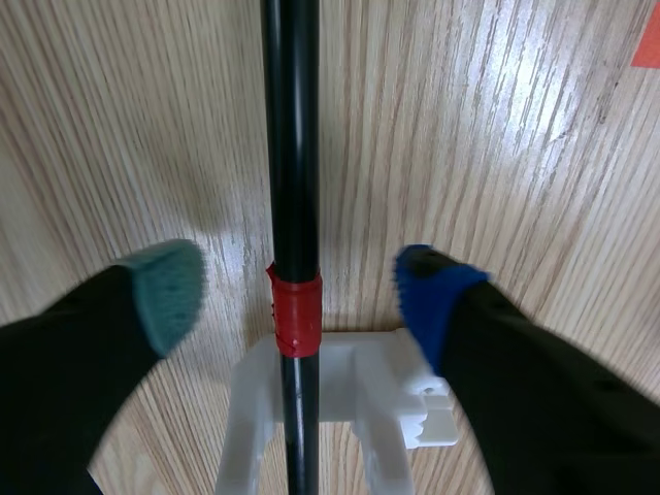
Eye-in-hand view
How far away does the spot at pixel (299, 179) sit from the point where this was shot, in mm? 92
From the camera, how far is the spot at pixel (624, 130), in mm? 112
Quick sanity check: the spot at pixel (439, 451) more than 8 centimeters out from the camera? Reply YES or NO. YES.
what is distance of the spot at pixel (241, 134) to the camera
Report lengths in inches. 4.3
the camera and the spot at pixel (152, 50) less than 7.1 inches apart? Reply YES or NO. YES.
